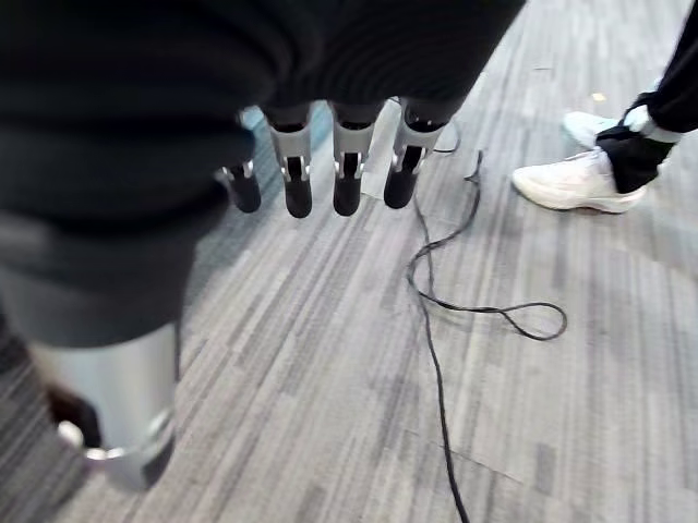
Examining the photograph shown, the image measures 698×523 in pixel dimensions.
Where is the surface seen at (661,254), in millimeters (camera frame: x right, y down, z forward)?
(671, -57, 717)

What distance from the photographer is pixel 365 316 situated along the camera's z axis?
59.8 centimetres

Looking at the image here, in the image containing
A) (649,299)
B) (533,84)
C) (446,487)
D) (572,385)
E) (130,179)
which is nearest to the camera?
(130,179)

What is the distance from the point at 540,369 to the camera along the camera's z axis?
0.565 meters

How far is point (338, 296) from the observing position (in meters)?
0.615

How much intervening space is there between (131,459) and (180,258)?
0.206 ft

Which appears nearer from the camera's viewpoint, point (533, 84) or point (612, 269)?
point (612, 269)

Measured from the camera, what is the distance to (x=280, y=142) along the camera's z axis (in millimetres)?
146

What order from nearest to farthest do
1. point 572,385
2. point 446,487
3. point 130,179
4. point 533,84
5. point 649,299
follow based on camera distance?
point 130,179
point 446,487
point 572,385
point 649,299
point 533,84

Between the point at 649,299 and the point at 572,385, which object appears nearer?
the point at 572,385

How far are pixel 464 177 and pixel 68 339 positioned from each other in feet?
2.786

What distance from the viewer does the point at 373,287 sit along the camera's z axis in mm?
633

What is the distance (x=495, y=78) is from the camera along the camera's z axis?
1.002 metres

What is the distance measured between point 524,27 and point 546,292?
41.45 inches

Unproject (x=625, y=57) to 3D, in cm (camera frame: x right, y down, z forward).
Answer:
(92.7, -73.4, 110.6)

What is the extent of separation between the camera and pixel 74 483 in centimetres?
44.2

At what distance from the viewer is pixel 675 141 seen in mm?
670

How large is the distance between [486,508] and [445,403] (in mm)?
137

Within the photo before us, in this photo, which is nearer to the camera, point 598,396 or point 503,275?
point 598,396

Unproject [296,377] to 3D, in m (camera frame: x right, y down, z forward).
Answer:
(-0.070, 0.150, 0.530)

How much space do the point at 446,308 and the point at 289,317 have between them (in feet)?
0.923

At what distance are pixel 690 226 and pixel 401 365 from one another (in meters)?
0.763

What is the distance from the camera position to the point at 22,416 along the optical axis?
1.570ft
